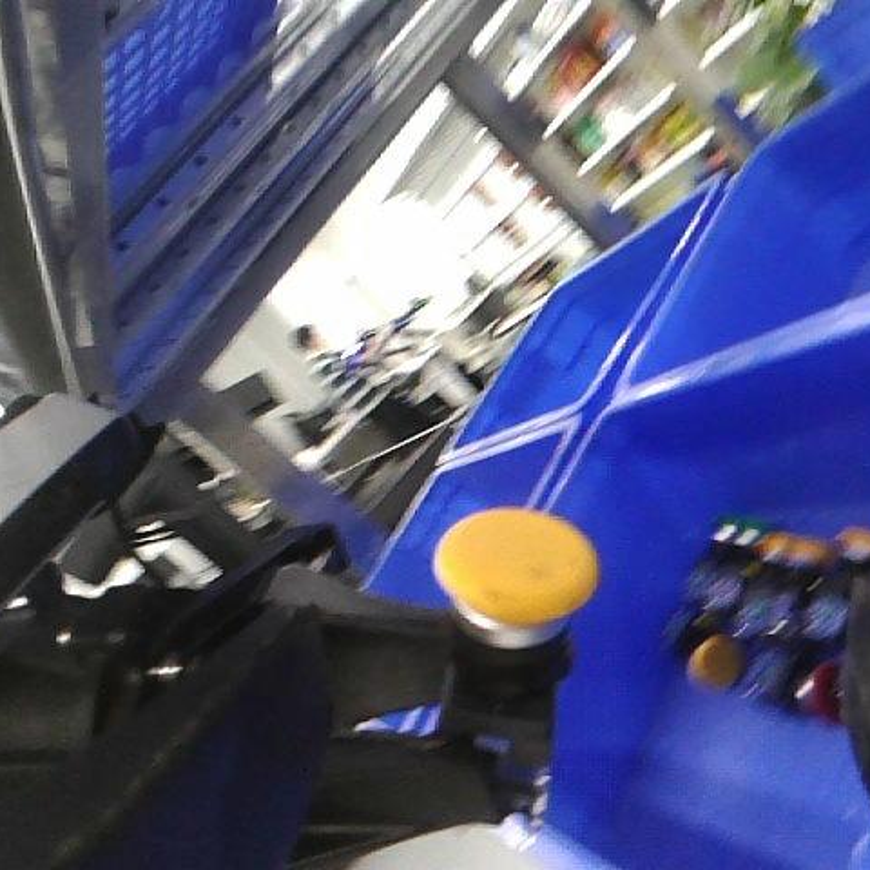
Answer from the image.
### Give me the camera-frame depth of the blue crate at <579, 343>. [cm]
About 122.8 cm

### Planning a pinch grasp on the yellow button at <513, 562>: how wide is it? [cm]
About 3.7 cm

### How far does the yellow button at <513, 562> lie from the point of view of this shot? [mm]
About 203 mm

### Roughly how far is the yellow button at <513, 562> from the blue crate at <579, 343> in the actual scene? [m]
About 1.034 m

